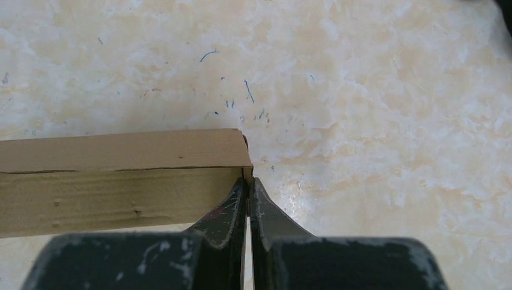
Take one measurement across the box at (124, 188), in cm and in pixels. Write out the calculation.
Actual size ≈ 6.0 cm
Edges: (122, 134), (127, 227)
Size in the image = √((127 - 122)² + (227 - 134)²) = 93 px
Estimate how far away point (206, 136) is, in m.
0.167
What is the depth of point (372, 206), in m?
0.260
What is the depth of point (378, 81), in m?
0.273
